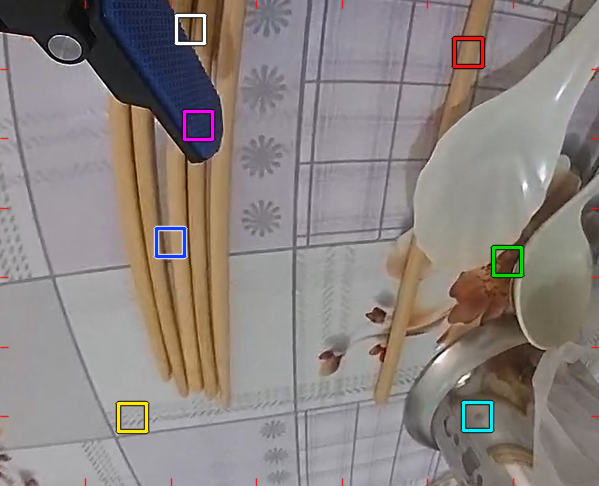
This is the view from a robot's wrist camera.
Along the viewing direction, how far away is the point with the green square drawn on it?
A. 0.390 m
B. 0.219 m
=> B
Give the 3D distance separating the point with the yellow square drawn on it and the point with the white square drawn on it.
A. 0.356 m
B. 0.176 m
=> B
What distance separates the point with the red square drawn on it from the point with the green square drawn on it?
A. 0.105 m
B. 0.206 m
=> A
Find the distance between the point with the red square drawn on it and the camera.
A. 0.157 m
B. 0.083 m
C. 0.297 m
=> A
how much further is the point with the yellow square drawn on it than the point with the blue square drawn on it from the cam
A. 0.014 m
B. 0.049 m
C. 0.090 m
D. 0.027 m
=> B
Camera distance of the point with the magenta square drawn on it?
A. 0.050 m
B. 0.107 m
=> B
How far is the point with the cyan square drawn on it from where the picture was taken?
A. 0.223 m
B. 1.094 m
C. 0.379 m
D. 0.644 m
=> A
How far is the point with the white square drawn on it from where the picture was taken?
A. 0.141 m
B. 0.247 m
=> A
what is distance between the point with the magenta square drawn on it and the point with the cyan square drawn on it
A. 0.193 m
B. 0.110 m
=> A
